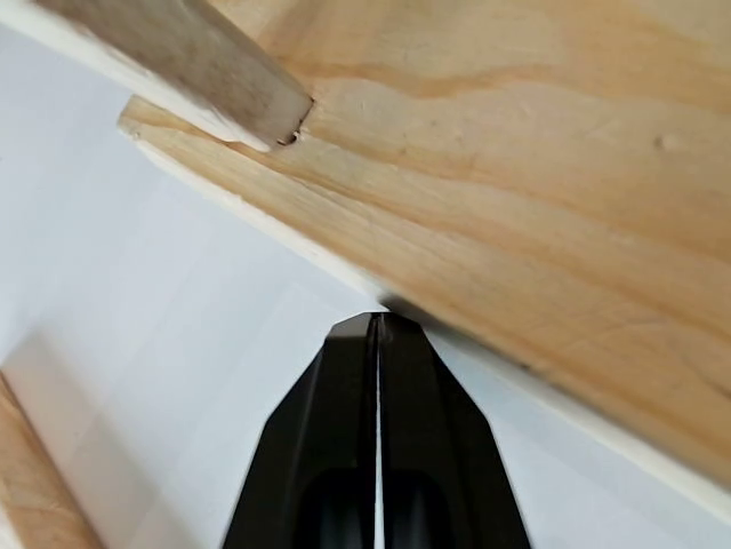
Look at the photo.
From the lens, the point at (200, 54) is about 0.069 m away.
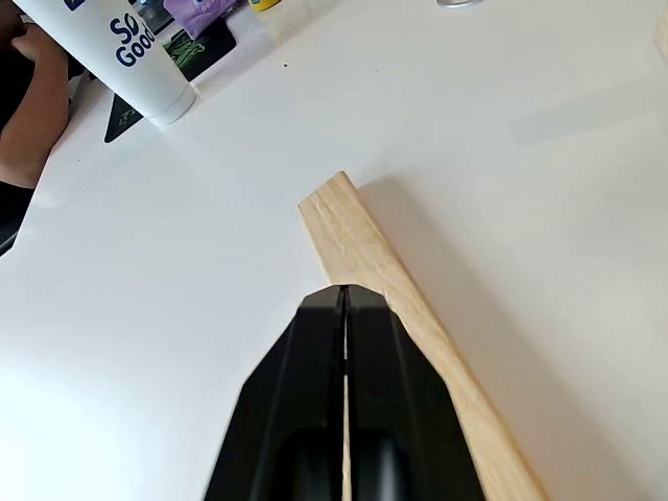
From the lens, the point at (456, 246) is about 0.153 m away.
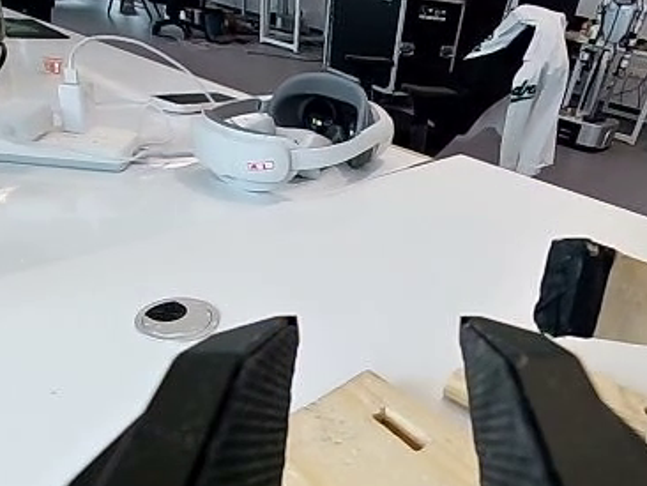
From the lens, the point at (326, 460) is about 0.274 m away.
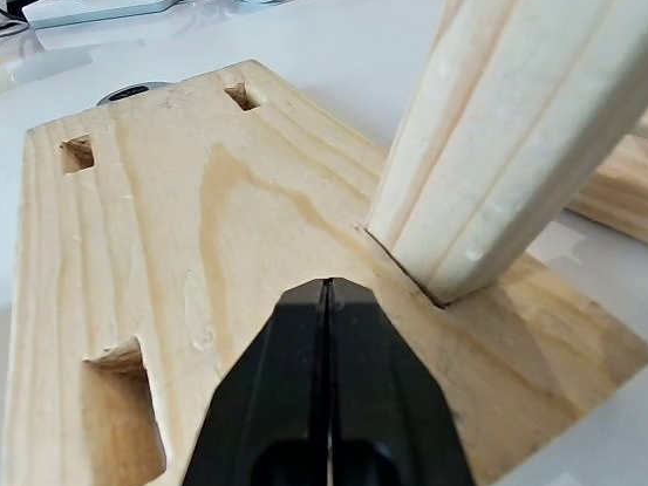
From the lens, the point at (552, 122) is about 0.066 m away.
